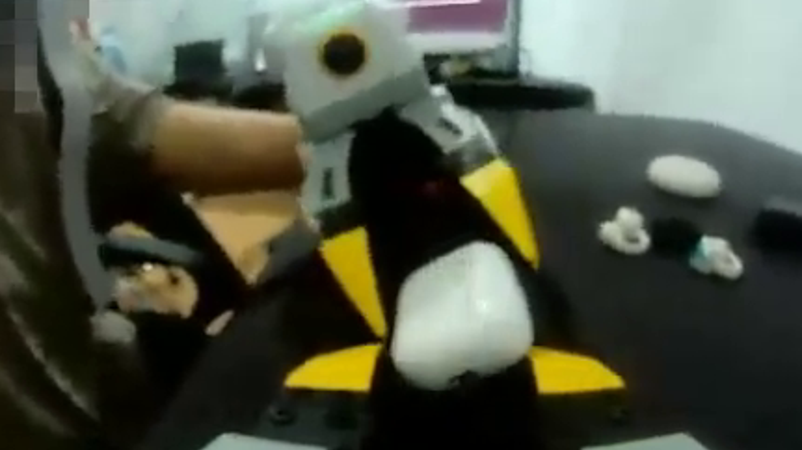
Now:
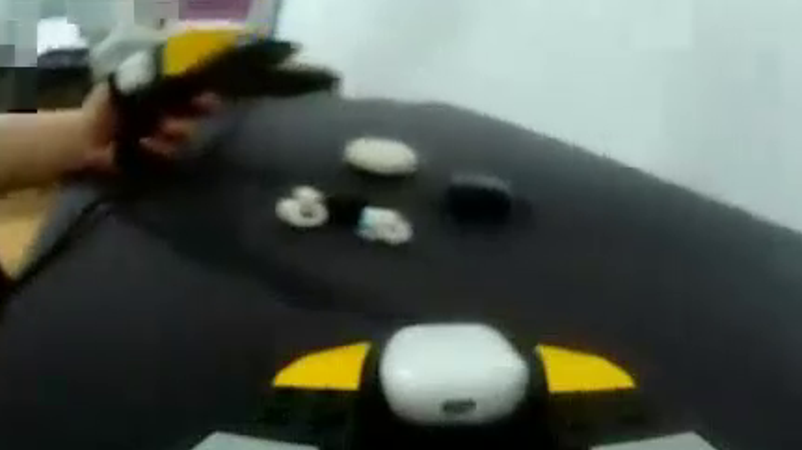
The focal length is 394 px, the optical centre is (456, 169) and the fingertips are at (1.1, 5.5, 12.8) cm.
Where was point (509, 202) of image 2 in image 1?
out of view
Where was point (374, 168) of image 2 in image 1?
[680, 190]
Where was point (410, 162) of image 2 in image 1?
[714, 185]
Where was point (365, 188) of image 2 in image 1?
[674, 212]
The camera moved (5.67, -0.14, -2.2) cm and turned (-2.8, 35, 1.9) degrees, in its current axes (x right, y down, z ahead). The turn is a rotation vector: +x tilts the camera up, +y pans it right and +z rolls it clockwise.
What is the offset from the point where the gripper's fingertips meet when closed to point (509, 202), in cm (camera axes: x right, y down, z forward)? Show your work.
In image 1: out of view, so can't triangulate
Depth ≈ 30.7 cm
Right of the camera = (x - centre x) · depth / focal length = (509 - 456) · 30.7 / 394 = 4.1 cm
Down from the camera = (y - centre y) · depth / focal length = (202 - 169) · 30.7 / 394 = 2.6 cm
Offset = (right, down, depth) - fingertips = (4.1, 2.6, 30.7) - (1.1, 5.5, 12.8) = (3.0, -2.9, 17.9) cm
If I closed now, would that point be between the fingertips? no
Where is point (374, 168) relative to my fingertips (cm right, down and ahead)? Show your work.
In image 1: (680, 190)
Lens distortion: too large to triangulate
Depth ≈ 33.9 cm
Right of the camera = (x - centre x) · depth / focal length = (374 - 456) · 33.9 / 394 = -7.1 cm
Down from the camera = (y - centre y) · depth / focal length = (168 - 169) · 33.9 / 394 = -0.1 cm
Offset = (right, down, depth) - fingertips = (-7.1, -0.1, 33.9) - (1.1, 5.5, 12.8) = (-8.2, -5.6, 21.1) cm
If I closed now, would that point be between the fingertips? no
